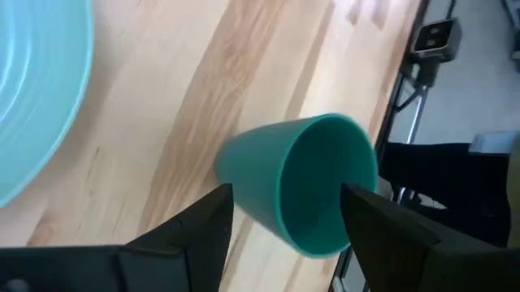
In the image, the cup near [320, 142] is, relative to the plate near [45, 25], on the right.
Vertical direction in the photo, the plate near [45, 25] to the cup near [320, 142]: down.
